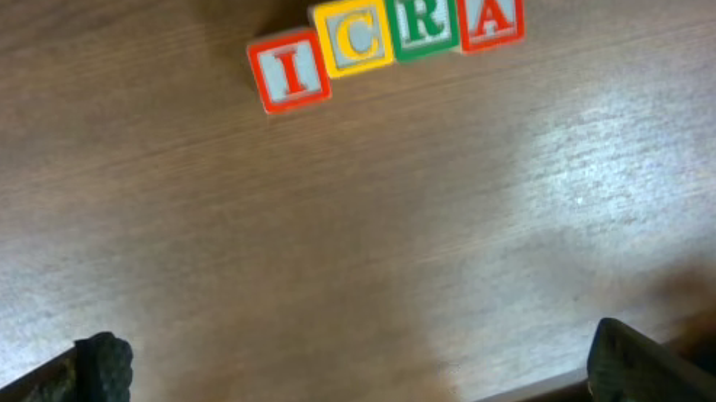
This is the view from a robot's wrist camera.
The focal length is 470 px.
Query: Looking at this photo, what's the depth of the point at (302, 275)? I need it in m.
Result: 0.273 m.
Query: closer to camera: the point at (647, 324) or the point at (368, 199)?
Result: The point at (368, 199).
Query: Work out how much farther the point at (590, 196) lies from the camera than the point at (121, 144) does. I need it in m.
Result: 0.063 m.
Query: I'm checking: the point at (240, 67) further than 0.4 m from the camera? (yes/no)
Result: No.
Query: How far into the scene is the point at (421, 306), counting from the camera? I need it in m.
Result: 0.298 m.
